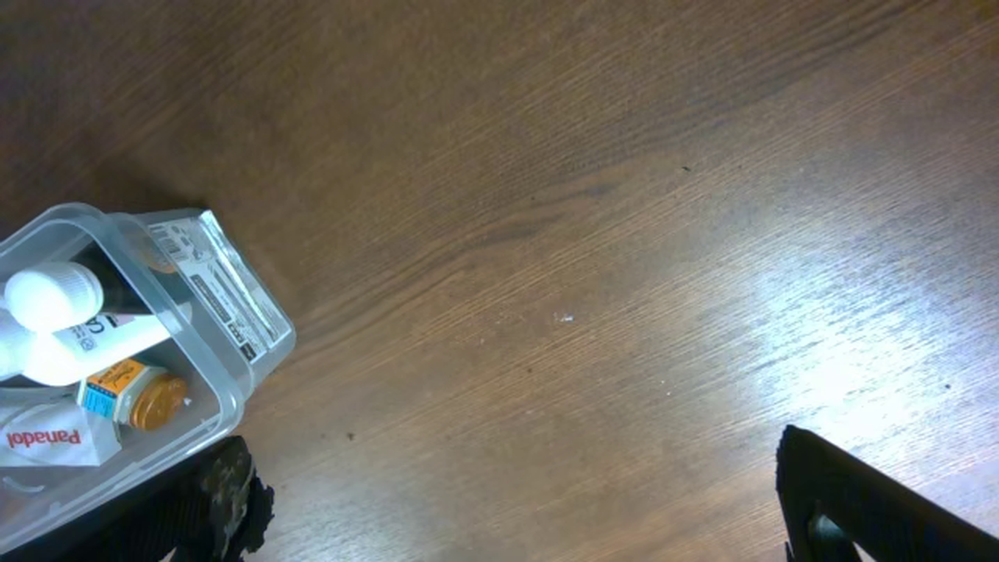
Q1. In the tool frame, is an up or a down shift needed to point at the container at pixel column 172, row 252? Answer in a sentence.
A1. For pointing at the container at pixel column 172, row 252, the required vertical shift in the gripper's own frame is down.

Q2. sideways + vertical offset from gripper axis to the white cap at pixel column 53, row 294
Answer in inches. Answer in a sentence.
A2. In the gripper frame, pointing the fingers straight at the white cap at pixel column 53, row 294 calls for a shift of 8 inches left and 1 inch down.

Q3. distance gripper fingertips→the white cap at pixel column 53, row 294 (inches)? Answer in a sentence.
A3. The gap between the jaw tips and the white cap at pixel column 53, row 294 is about 9 inches.

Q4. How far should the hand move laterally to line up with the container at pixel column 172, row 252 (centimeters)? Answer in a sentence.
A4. With respect to the gripper tips, the lateral displacement of the container at pixel column 172, row 252 is 17 centimeters left.

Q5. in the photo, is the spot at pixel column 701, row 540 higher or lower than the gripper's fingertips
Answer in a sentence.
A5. The spot at pixel column 701, row 540 is lower in the photo.

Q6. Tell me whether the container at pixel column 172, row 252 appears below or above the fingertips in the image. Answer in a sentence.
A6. In the image, the container at pixel column 172, row 252 is above the fingertips.

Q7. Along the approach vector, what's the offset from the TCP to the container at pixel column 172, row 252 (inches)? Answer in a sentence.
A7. Only counting the approach direction, the container at pixel column 172, row 252 is forward of the fingertip plane by 7 inches.

